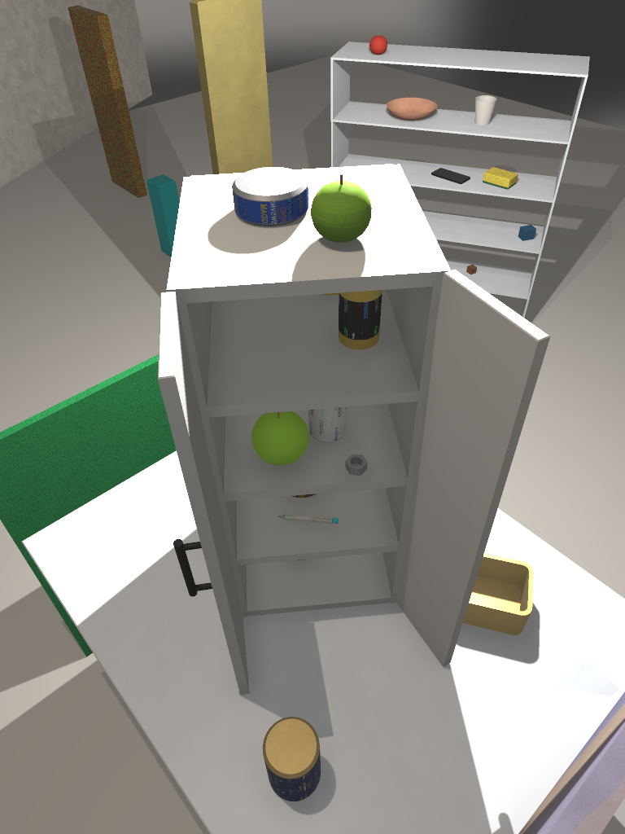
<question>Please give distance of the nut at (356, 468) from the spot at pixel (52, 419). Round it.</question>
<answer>70 centimetres</answer>
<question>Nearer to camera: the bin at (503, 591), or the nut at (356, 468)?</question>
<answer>the nut</answer>
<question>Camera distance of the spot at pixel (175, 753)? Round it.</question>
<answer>89 centimetres</answer>
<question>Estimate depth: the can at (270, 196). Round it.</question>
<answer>65 centimetres</answer>
